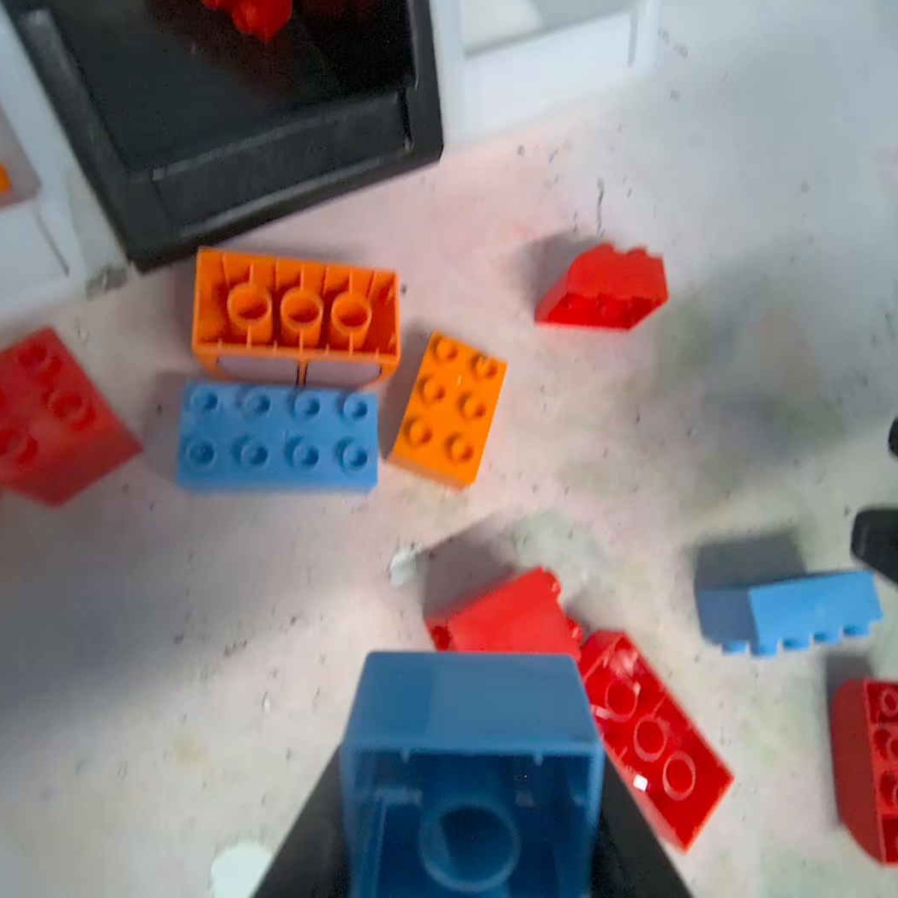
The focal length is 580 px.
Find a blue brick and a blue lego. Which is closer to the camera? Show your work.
Blue brick: pixel (768, 617), depth ≈ 21.9 cm
Blue lego: pixel (471, 738), depth ≈ 7.1 cm
Depths: 7.1 < 21.9
Closer to the camera: blue lego
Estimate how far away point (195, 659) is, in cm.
18.5
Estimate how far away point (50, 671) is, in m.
0.174
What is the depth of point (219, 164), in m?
0.185
